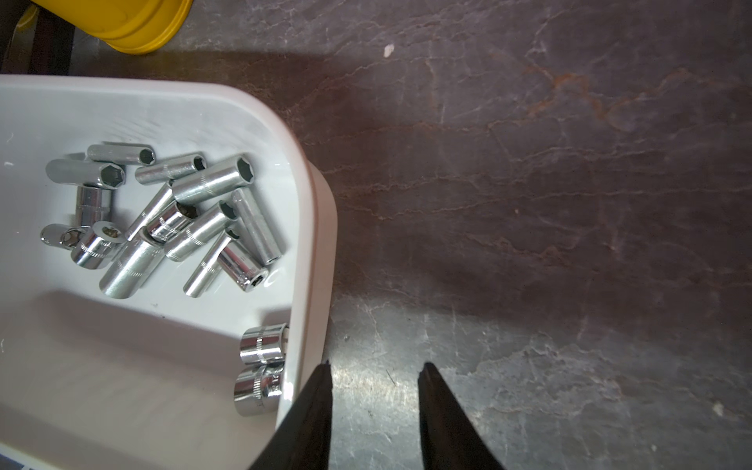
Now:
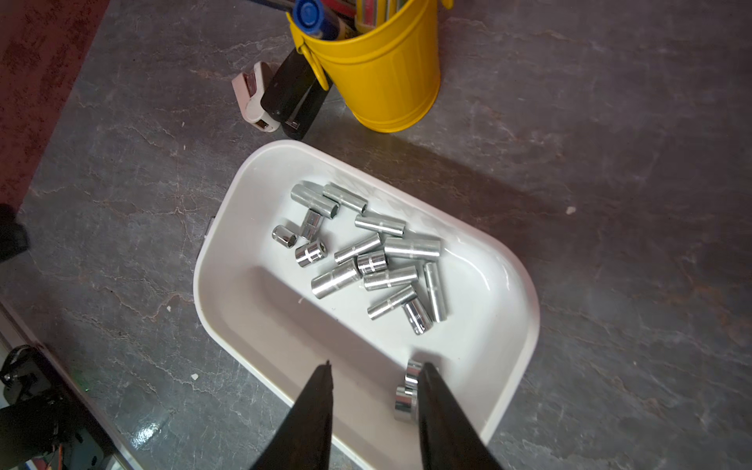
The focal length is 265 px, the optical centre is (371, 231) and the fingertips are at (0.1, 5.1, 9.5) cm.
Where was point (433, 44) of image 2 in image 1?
out of view
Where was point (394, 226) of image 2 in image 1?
[182, 163]
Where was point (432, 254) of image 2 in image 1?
[231, 176]
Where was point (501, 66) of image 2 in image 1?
out of view
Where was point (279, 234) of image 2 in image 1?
[53, 235]
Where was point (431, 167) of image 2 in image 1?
[216, 71]
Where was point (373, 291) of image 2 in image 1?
[186, 260]
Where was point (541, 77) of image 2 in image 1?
out of view
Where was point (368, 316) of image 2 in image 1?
[187, 295]
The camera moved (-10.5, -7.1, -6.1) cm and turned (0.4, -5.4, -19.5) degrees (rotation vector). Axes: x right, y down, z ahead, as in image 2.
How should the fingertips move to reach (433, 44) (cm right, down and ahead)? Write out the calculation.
In image 1: out of view, so can't triangulate
Estimated depth ≈ 19.8 cm
Right of the camera ≈ 4.7 cm
Down from the camera ≈ -13.1 cm
Offset = (right, down, depth) − fingertips = (4.7, -13.1, 19.8) − (0.1, 5.1, 9.5) = (4.6, -18.2, 10.3) cm
Between the fingers? no
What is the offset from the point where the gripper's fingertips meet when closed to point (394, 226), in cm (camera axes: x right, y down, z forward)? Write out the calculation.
In image 1: (182, 163)
Lens distortion: small
Without the rotation = (182, 163) rotated by (-0.4, 5.4, 19.5) degrees = (248, 117)
Disparity in x = 248 − 394 = -146 px
Pixels from centre = 248 − 371 = -123 px
Depth = (focal length × move right − pixels from centre × move ahead) ÷ disparity = (265 × (-10.5) − (-123) × (-6.1)) ÷ (-146) = (-2782.5 − 750.3) ÷ (-146) = -3532.8 ÷ (-146) = 24.2 cm
Right of the camera = (x − centre x) × depth ÷ focal length = (394 − 371) × 24.2 ÷ 265 = 2.1 cm
Down from the camera = (y − centre y) × depth ÷ focal length = (226 − 231) × 24.2 ÷ 265 = -0.5 cm
Offset = (right, down, depth) − fingertips = (2.1, -0.5, 24.2) − (0.1, 5.1, 9.5) = (2.0, -5.6, 14.7) cm
Between the fingers? no
